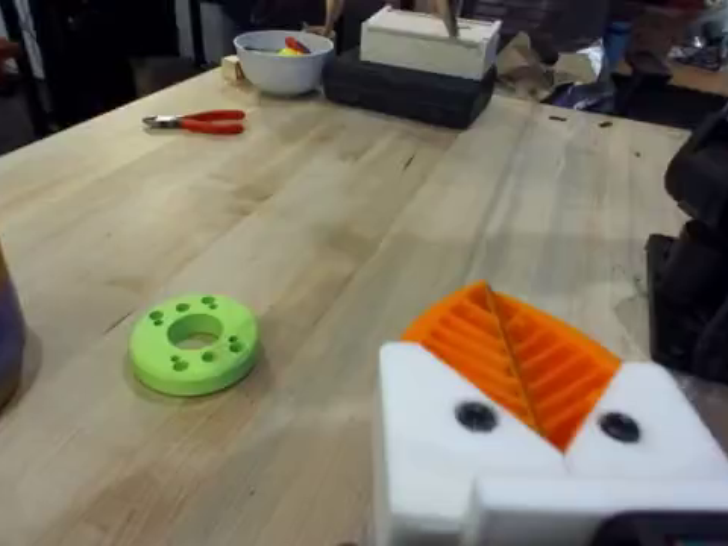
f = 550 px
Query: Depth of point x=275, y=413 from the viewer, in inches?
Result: 14 in
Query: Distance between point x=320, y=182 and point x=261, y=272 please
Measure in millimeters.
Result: 184 mm
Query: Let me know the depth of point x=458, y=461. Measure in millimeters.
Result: 103 mm
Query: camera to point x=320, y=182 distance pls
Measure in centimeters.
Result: 63 cm
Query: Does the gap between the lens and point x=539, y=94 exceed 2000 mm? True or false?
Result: False
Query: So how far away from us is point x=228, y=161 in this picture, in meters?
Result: 0.66 m
